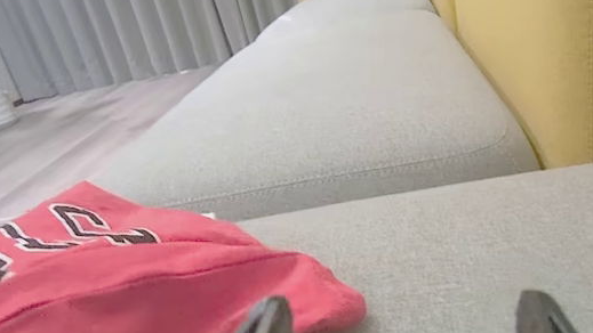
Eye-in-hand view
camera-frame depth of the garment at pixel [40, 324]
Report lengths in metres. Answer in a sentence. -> The range from the camera to the garment at pixel [40, 324] is 0.194 m.
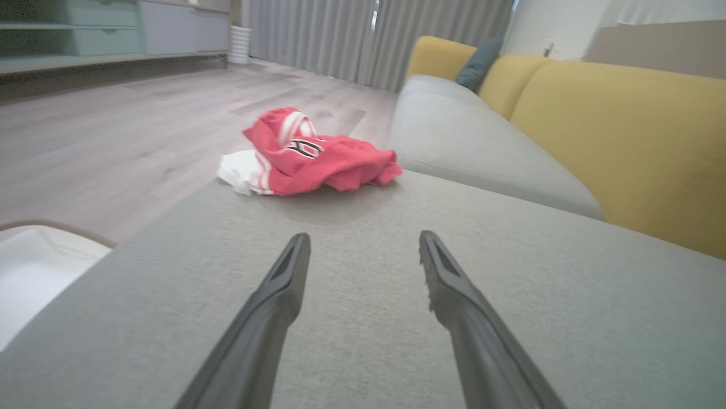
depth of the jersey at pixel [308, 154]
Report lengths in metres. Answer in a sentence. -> The range from the camera to the jersey at pixel [308, 154] is 0.319 m.
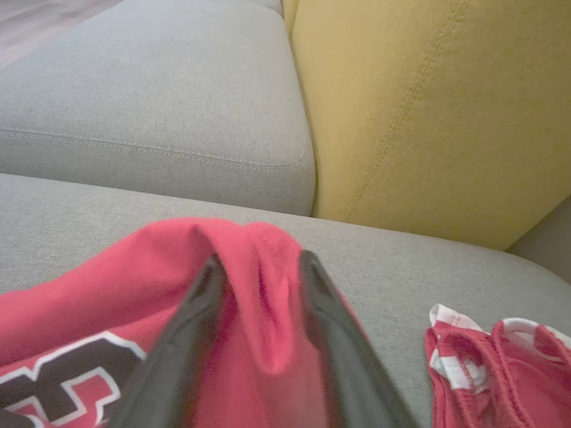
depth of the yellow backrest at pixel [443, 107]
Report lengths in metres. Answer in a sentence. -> The range from the camera to the yellow backrest at pixel [443, 107] is 0.323 m.
